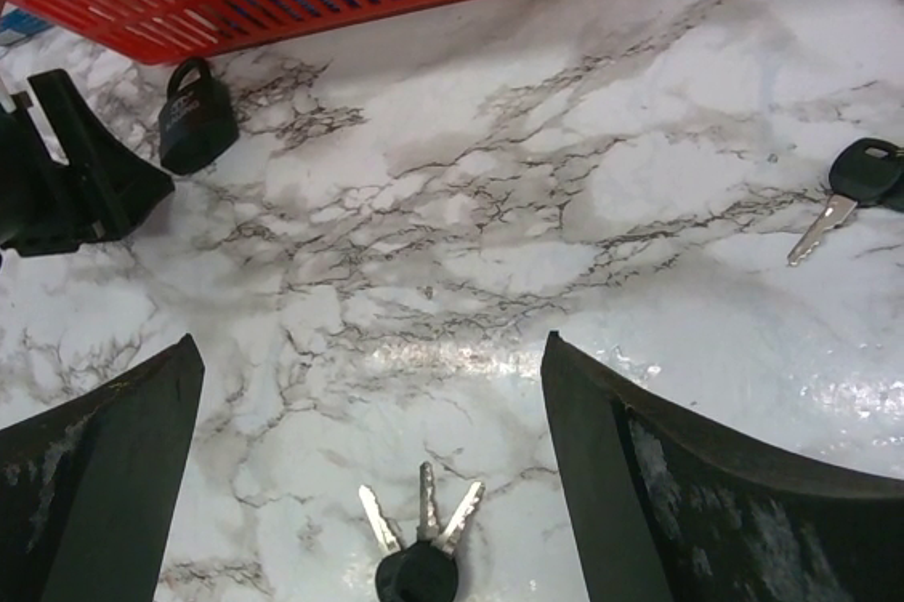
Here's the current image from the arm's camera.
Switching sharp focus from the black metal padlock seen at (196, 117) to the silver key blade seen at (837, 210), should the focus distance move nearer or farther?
nearer
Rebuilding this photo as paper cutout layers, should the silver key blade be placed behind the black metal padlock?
no
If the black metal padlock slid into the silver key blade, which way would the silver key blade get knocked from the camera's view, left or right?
right
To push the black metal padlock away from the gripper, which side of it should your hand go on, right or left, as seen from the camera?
right
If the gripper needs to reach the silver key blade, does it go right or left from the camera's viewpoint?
right
